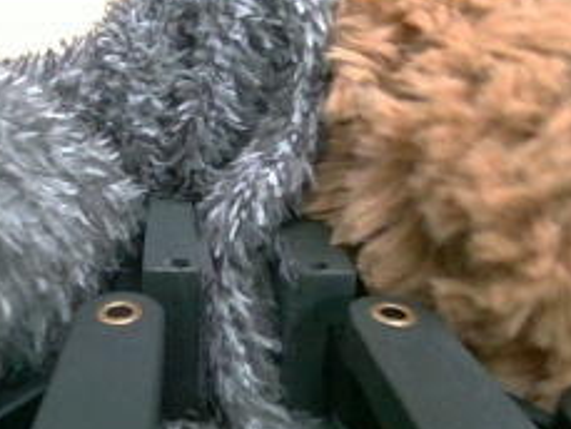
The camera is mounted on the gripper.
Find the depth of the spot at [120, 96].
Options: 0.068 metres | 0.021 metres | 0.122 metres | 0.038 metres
0.122 metres
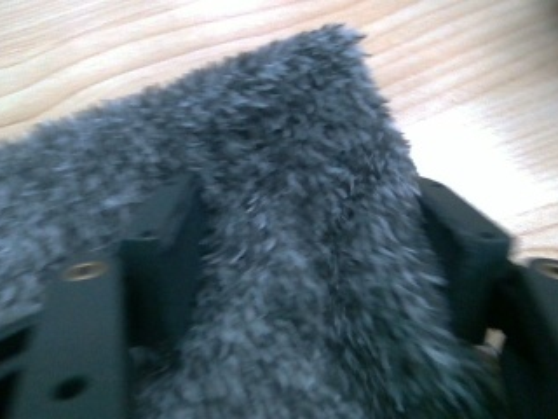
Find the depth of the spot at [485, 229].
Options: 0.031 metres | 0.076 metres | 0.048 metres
0.076 metres
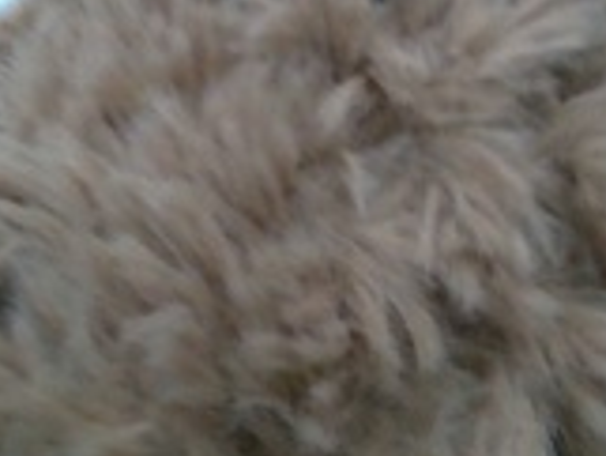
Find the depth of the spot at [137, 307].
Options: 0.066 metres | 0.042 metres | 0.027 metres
0.066 metres
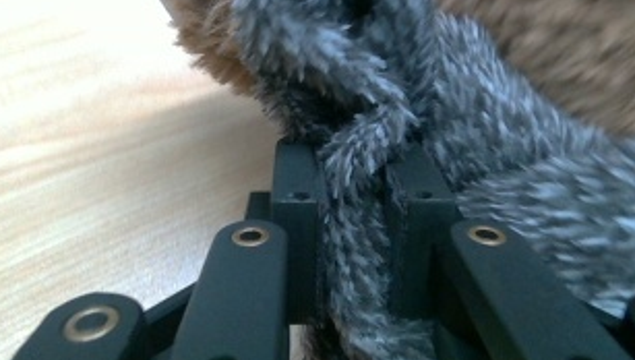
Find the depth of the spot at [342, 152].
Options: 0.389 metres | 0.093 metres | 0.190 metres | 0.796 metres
0.093 metres
